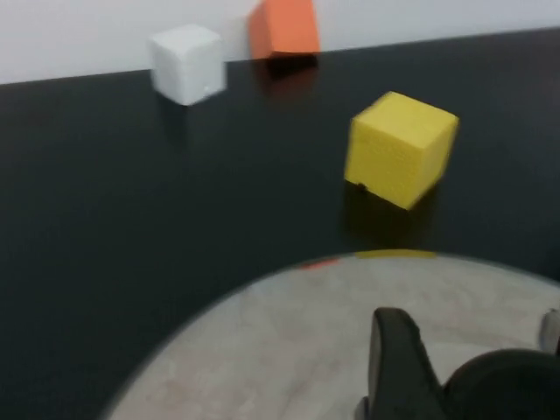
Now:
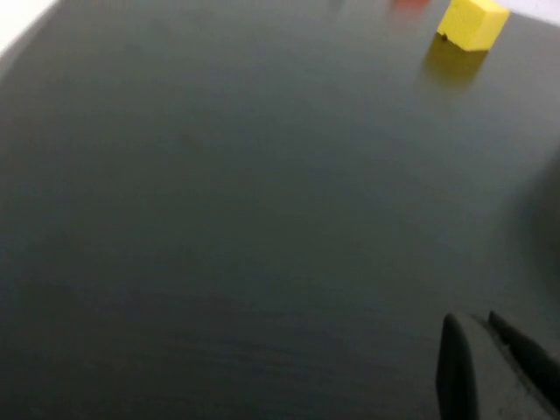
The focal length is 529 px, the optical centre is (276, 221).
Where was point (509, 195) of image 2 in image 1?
out of view
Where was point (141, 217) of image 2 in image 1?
out of view
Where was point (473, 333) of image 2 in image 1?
on the gripper
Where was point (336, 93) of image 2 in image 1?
out of view
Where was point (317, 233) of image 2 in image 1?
out of view
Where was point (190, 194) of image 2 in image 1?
out of view
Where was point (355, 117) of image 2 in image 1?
out of view
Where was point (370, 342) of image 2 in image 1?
out of view
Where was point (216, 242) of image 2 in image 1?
out of view
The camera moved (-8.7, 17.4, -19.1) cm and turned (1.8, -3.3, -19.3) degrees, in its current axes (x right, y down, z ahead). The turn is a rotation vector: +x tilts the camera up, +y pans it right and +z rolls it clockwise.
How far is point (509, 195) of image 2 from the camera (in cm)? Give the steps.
Match in image 1: out of view, so can't triangulate
Estimated depth ~ 27.7 cm
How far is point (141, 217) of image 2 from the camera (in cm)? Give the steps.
Match in image 1: out of view, so can't triangulate
Estimated depth ~ 18.7 cm
